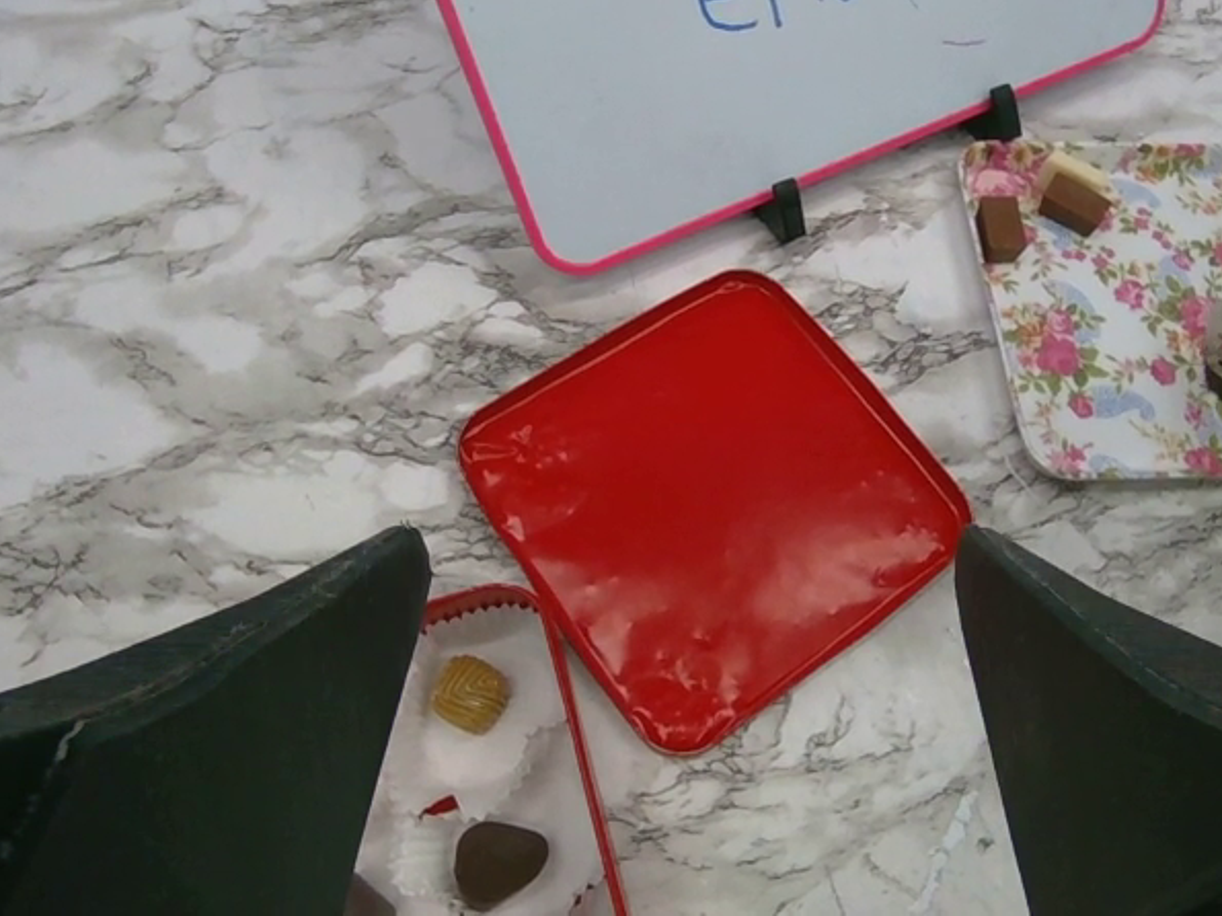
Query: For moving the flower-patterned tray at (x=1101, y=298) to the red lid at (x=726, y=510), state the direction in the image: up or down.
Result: down
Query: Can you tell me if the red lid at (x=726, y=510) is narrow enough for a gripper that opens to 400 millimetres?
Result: yes
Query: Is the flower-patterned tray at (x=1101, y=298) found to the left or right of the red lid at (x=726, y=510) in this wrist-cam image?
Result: right
